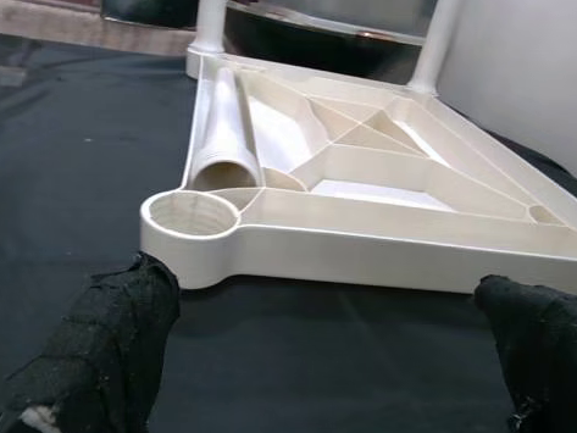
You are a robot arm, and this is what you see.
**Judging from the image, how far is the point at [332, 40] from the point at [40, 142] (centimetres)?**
Best guess: 51.3 centimetres.

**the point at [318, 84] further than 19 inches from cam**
yes

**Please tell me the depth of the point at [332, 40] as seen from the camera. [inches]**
30.9 inches.

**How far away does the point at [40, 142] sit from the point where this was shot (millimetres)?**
The camera is 407 millimetres from the point at [40, 142].

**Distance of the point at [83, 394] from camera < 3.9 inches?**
yes

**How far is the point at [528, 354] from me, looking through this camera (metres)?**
Depth: 0.083 metres.

